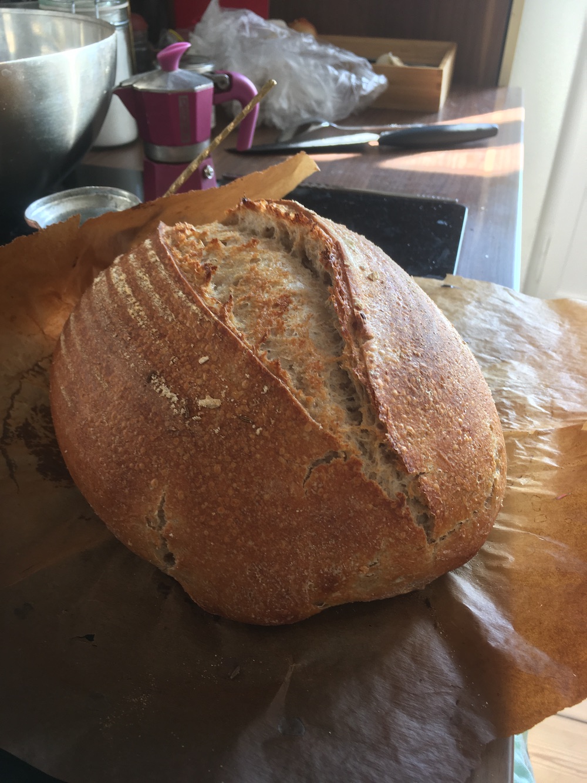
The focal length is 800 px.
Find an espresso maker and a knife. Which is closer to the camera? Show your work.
Espresso maker: at (182, 119), depth ≈ 68.7 cm
Knife: at (384, 138), depth ≈ 87.9 cm
Depths: 68.7 < 87.9
Answer: espresso maker
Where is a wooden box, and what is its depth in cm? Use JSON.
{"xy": [410, 76], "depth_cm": 97.0}
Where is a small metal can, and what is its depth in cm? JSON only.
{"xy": [78, 205], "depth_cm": 63.8}
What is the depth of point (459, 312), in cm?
63.8
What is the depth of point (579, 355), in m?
0.603
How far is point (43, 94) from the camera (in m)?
0.609
